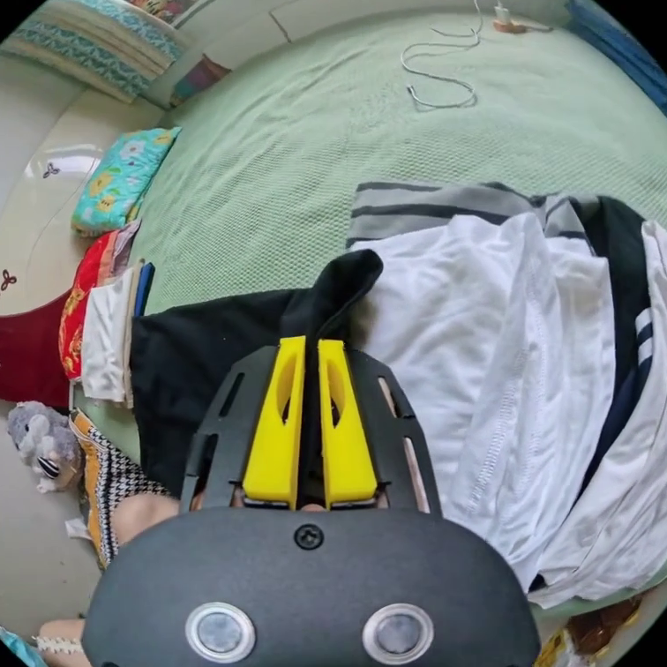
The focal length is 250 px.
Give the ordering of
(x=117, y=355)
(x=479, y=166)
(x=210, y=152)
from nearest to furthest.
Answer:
(x=479, y=166)
(x=117, y=355)
(x=210, y=152)

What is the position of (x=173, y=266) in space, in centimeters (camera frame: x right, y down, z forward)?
(-32.5, -14.4, 43.2)

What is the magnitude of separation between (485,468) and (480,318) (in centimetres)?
10.2

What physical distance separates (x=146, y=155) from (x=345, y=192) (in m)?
0.947

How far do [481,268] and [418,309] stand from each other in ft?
0.171

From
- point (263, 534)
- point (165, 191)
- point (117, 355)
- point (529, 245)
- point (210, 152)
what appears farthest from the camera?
point (165, 191)

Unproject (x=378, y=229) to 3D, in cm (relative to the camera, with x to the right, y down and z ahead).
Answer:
(4.2, -9.6, 21.8)

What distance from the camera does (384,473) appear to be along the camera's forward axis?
6.2cm

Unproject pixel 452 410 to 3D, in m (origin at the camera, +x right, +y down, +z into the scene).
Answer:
(0.083, 0.052, 0.156)

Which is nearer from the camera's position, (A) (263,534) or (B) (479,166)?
(A) (263,534)

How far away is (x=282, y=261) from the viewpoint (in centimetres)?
31.2

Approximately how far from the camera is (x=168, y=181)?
59.3 cm

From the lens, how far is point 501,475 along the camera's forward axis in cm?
12.7

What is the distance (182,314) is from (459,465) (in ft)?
1.398

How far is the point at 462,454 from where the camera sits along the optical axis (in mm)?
148

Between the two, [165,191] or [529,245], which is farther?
[165,191]

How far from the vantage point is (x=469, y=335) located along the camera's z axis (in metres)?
0.152

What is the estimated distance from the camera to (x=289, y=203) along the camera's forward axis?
1.063 feet

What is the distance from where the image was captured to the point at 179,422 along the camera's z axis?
1.132 feet

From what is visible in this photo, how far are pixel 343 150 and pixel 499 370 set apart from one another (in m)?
0.352

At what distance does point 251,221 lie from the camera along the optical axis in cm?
35.7

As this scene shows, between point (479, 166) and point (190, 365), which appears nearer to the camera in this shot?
point (479, 166)

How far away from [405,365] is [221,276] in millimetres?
313
